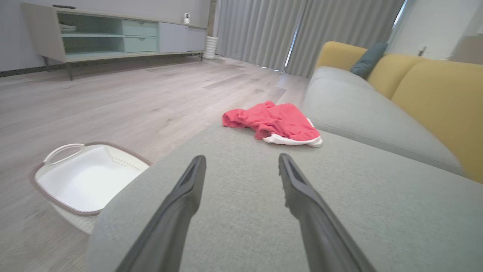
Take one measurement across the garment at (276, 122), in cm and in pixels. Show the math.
True span ~ 23.1 cm
Opposite edges: (222, 117), (314, 127)
Span in pixels = sqrt((314 - 222)**2 + (127 - 117)**2) = 93 px
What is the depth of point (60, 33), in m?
1.24
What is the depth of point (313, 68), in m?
3.45
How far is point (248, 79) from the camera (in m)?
2.51
